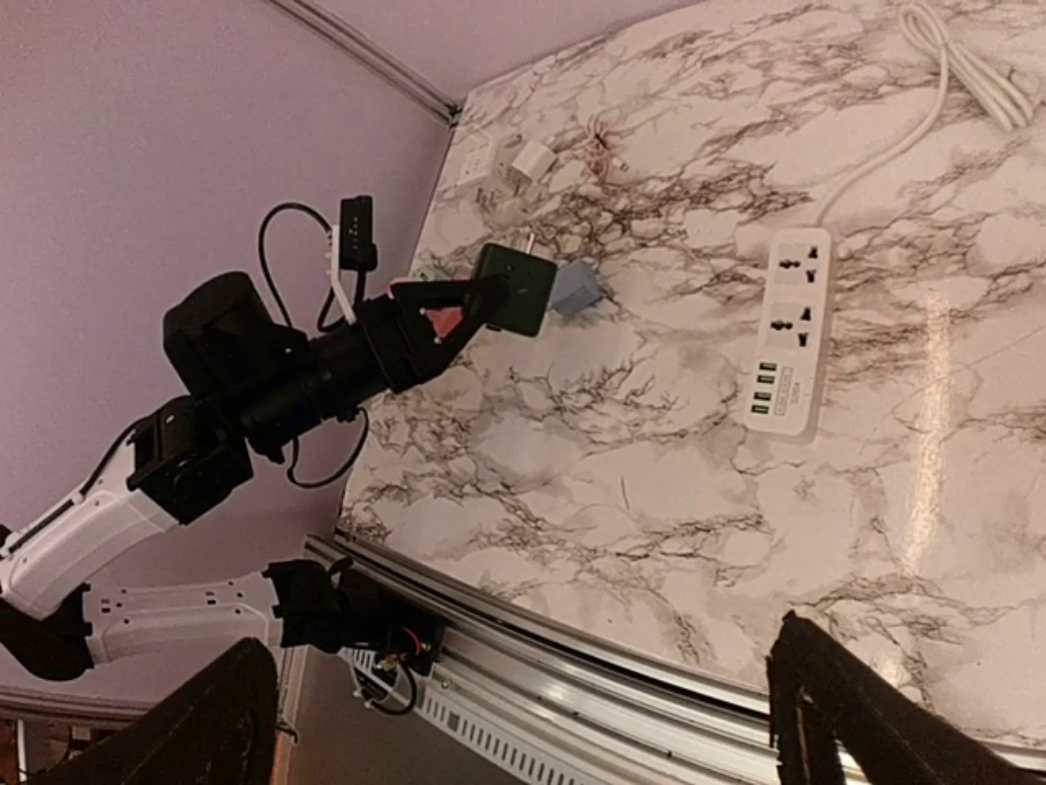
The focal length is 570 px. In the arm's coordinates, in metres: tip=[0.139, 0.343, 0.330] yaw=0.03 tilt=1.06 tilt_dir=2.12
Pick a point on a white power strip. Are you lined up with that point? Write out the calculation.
White power strip: pixel (782, 393)
Where the gripper would land if it went straight down: (835, 604)
Gap right in the picture ≈ -0.010 m
Gap up in the picture ≈ 0.146 m
Picture right, in the arm's axes = (cos(yaw), sin(yaw)) = (cos(0.03), sin(0.03)) = (1.000, 0.030)
Picture up, in the arm's axes = (-sin(yaw), cos(yaw)) = (-0.030, 1.000)
Move = gap right × picture right + gap up × picture up = -0.010 × (1.000, 0.030) + 0.146 × (-0.030, 1.000) = (-0.014, 0.146) m
New position = tip + move = (0.139, 0.343) + (-0.014, 0.146) = (0.125, 0.489) m
Distance to move = √((-0.014)² + 0.146²) = 0.147 m
Lined up (within 0.02 m)? 0.147 ≥ 0.02, so no
